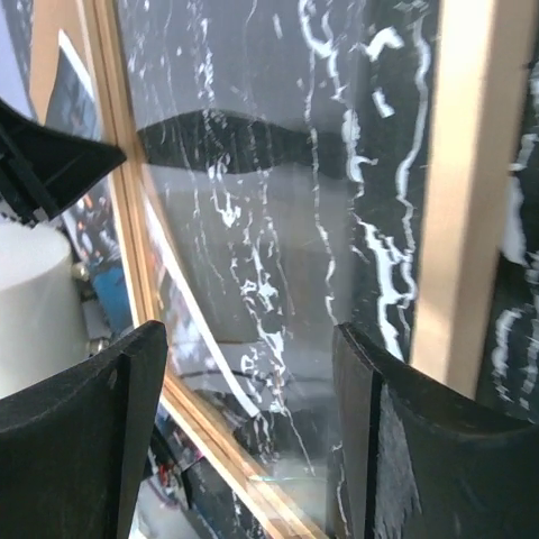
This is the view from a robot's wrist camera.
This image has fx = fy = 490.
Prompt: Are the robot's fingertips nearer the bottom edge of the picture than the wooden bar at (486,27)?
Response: Yes

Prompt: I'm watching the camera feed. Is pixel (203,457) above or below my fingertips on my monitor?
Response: Below

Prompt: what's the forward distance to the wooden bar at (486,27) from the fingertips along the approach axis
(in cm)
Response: 4.6cm

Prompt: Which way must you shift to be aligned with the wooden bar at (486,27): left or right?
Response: Right

